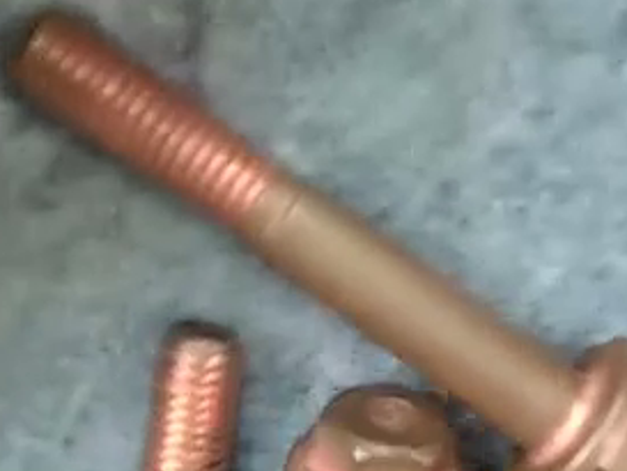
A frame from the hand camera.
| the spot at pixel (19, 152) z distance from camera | 112 mm. |
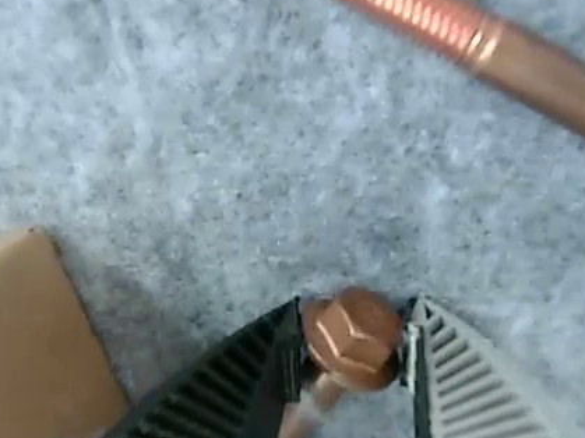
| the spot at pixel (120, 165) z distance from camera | 111 mm. |
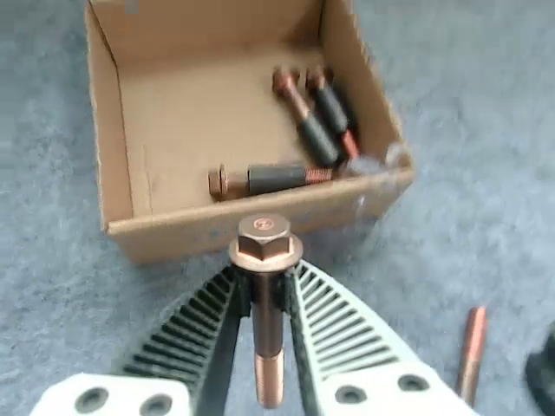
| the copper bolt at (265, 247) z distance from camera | 108 mm. |
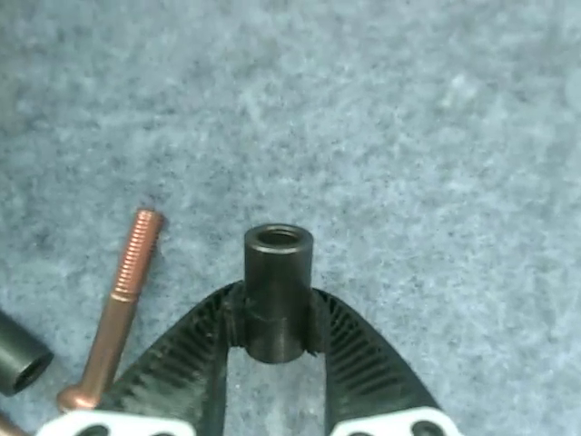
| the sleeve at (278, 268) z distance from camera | 103 mm. |
